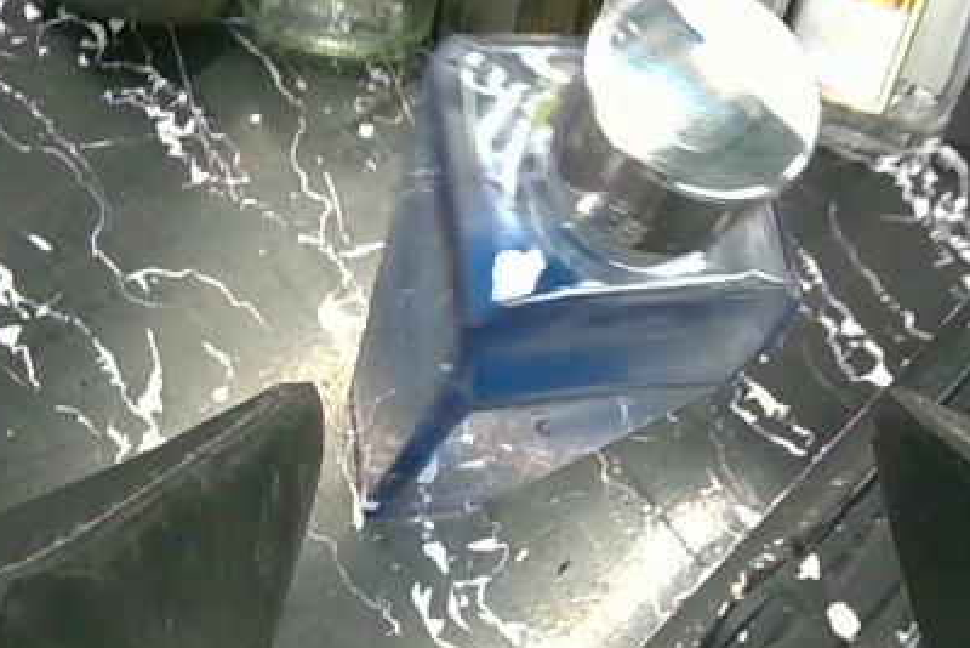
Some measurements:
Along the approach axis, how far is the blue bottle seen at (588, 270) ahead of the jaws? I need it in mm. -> 14 millimeters.
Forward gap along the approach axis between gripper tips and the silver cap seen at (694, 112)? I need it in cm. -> Around 1.7 centimeters to go.
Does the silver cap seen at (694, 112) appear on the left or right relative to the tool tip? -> Right, as far as I can tell.
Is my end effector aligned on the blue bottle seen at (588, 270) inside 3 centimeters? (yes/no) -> yes
